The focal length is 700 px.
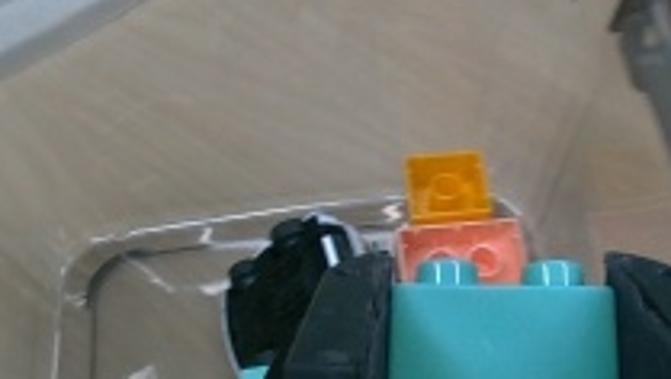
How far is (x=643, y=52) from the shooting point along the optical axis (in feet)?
0.623

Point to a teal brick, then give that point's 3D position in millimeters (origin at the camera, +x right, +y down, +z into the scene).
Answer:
[499,351], at (22, 22, 91)

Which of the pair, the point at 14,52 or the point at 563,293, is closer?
the point at 563,293

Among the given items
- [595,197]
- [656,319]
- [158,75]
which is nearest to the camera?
[656,319]

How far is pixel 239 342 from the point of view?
25.5 centimetres

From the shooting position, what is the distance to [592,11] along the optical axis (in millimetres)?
211

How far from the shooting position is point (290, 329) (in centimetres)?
23.3

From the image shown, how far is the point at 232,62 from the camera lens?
248 mm

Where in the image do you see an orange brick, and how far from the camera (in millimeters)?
[451,184], 281 millimeters

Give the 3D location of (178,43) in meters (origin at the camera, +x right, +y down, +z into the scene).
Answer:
(-0.049, -0.046, 0.239)

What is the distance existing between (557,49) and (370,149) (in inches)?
3.56

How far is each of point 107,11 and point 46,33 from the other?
20mm

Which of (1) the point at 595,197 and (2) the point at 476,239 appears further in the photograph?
(2) the point at 476,239

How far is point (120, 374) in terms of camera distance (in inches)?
10.86

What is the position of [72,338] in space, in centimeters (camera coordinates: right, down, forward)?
(-10.2, 5.9, 28.5)

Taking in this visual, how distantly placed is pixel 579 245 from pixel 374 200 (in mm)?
94

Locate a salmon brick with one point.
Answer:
(483, 255)

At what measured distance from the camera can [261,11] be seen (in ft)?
0.759

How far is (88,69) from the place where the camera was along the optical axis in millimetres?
243

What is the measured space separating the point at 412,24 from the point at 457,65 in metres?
0.026
